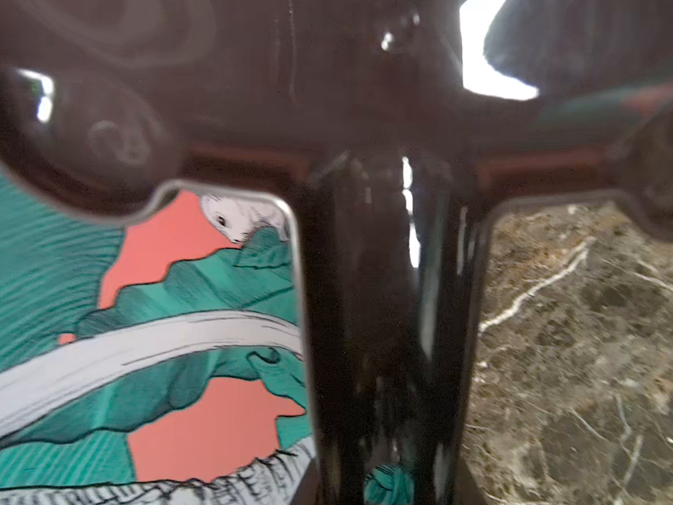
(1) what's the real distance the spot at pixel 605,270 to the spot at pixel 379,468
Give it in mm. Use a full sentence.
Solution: The 3D distance between the spot at pixel 605,270 and the spot at pixel 379,468 comes to 375 millimeters.
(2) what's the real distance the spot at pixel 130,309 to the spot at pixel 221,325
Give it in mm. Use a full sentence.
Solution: The 3D distance between the spot at pixel 130,309 and the spot at pixel 221,325 comes to 94 millimeters.
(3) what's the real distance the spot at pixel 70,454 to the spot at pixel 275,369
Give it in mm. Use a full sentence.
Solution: The 3D distance between the spot at pixel 70,454 and the spot at pixel 275,369 comes to 202 millimeters.
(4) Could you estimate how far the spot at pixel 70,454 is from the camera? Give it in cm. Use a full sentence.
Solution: The camera is separated from the spot at pixel 70,454 by 36.1 centimeters.
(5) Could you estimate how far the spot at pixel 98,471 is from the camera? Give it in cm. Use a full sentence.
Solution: The estimated depth of the spot at pixel 98,471 from the camera is 36.6 centimeters.
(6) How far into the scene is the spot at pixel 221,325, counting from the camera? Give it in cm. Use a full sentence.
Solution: From where the picture was taken, the spot at pixel 221,325 is about 48.2 centimeters away.
